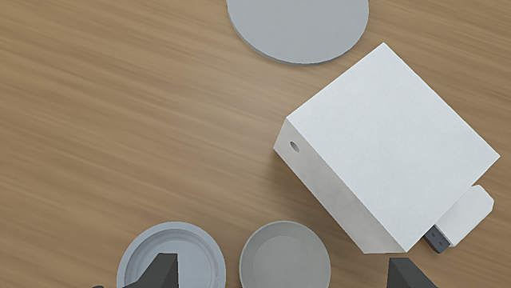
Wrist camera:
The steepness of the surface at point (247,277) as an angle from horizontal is 42 deg.
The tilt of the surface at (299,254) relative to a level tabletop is 0 deg.
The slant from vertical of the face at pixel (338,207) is 0 deg.
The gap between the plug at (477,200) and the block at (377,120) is 0.5 inches.
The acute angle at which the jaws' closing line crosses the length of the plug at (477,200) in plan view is 38 deg.
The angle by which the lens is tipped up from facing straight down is 18 deg.
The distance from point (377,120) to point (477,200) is 3.7 inches.
